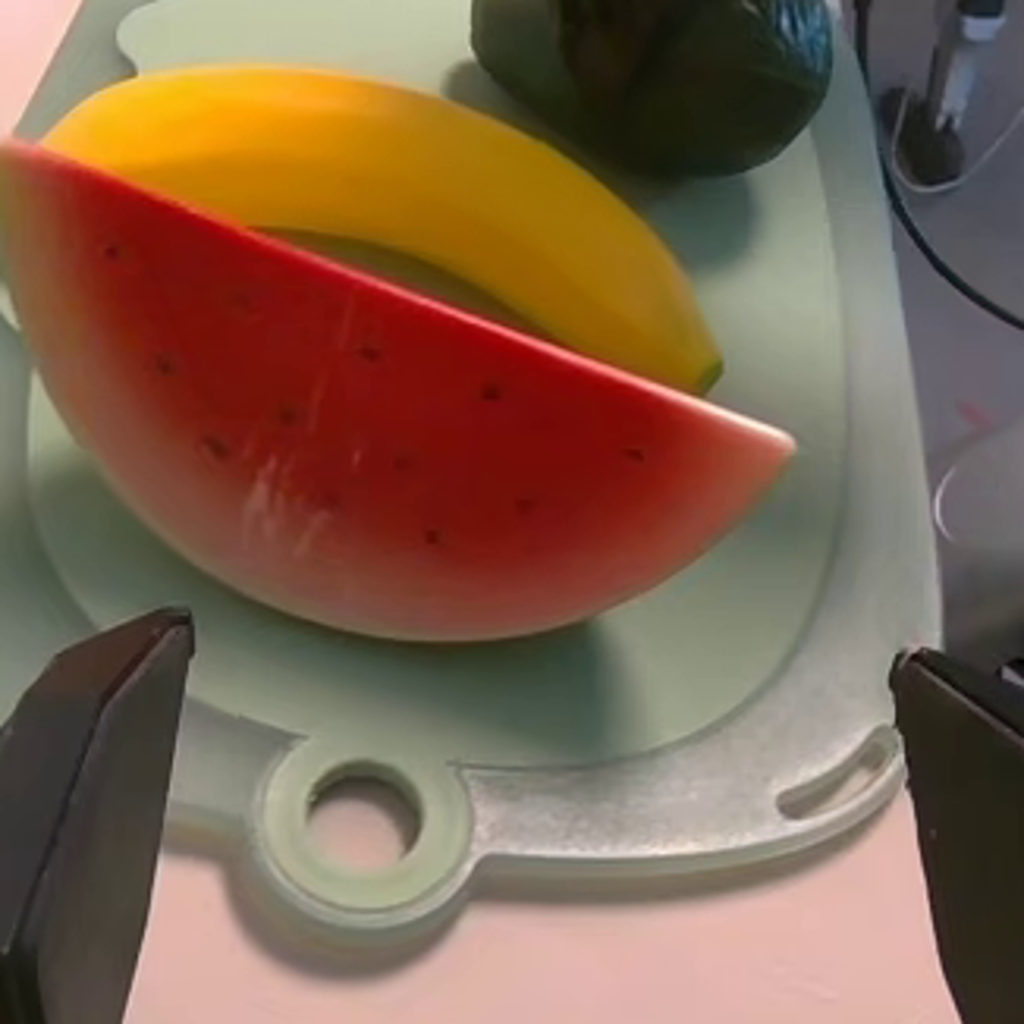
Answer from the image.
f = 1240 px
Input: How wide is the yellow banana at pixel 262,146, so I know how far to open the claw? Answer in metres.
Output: approximately 0.034 meters
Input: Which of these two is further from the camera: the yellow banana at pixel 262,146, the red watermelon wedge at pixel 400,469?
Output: the yellow banana
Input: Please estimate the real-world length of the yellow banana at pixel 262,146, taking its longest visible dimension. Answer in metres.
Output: approximately 0.124 meters
